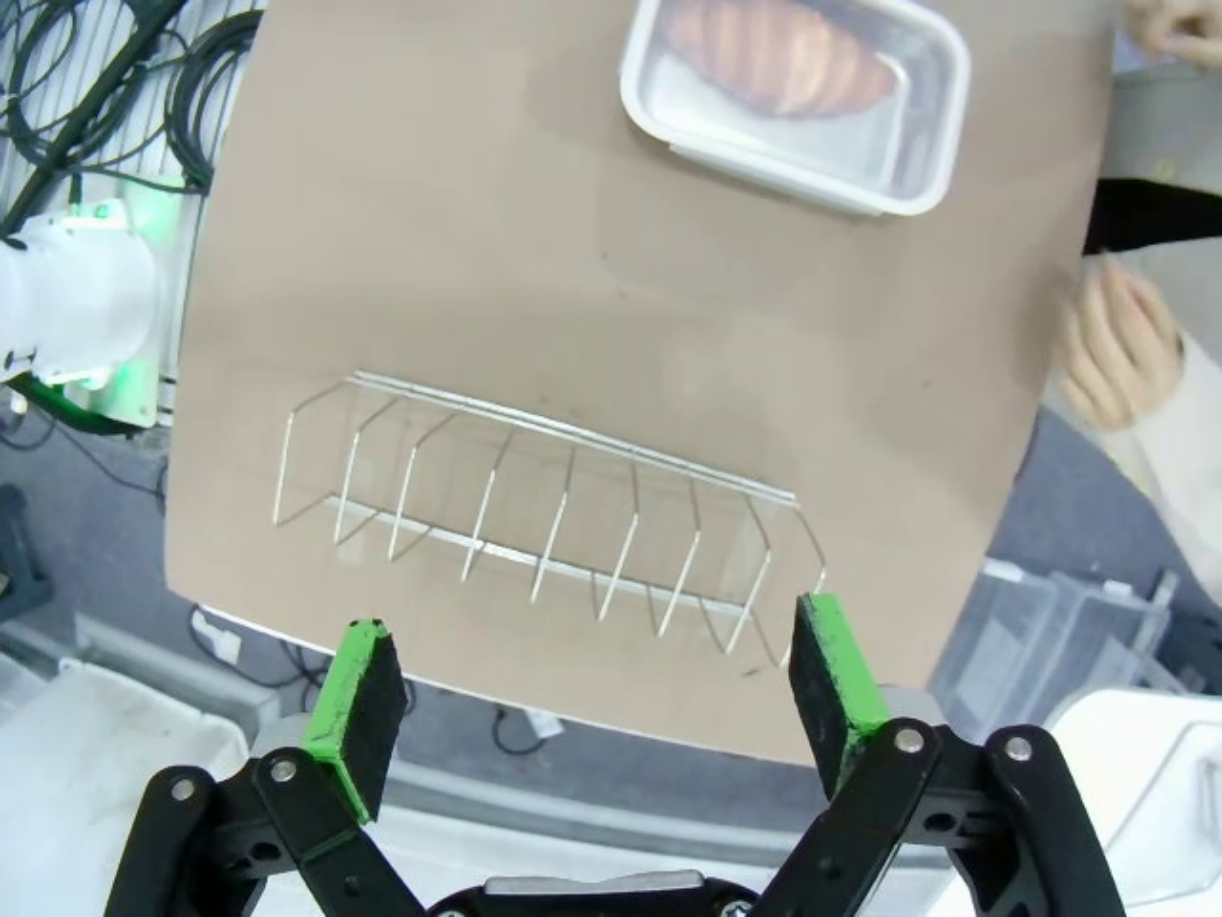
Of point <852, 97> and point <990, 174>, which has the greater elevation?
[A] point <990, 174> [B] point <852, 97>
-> B
